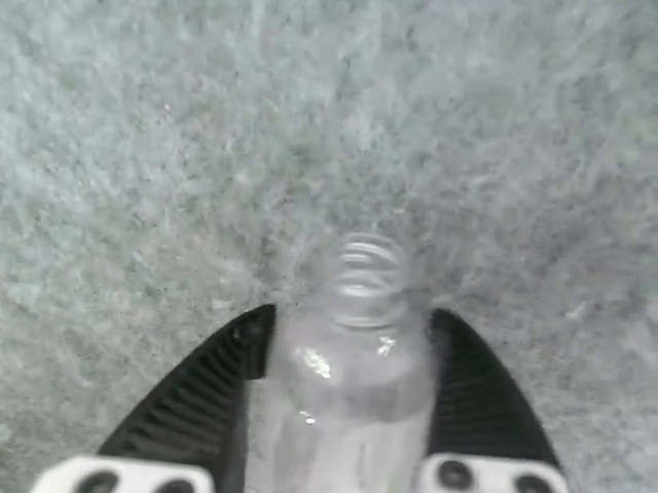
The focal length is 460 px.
depth from camera for point (x=624, y=85)
(Unit: cm) Roughly is fine. Spell it out.
ten centimetres

I need to know which of point (x=394, y=53) and point (x=60, y=185) is farther from the camera.
point (x=60, y=185)

Can you tell how far point (x=575, y=254) is from the camera? (Unit: cm) Roughly is fine. Spell it out.
twelve centimetres

In this picture, how far from the camera is point (x=365, y=149)? (Unit: cm) Roughly is fine. Spell it out.
eleven centimetres

In this picture, how far from the camera is point (x=271, y=43)? (Unit: cm) Roughly is fine. Spell it out.
ten centimetres

the depth at point (x=67, y=67)? (Unit: cm) Roughly is fine. Spell it out.
eleven centimetres

